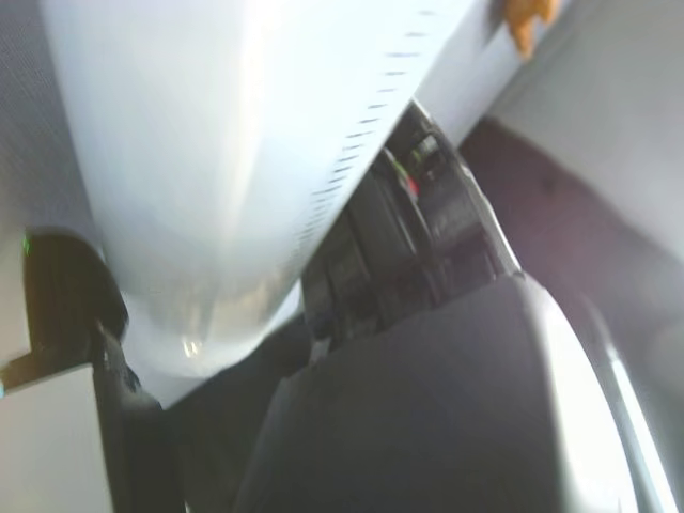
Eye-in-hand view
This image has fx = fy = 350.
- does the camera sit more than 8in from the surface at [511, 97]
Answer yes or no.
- Yes.
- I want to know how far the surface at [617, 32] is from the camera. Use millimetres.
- Somewhere near 334mm.
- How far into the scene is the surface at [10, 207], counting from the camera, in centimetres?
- About 10.2cm.
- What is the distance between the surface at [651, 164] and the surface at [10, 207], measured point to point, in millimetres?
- Looks like 514mm.
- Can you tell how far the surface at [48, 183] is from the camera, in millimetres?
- Its depth is about 105mm.
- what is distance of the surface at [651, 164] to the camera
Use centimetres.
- I'd say 37.5cm.
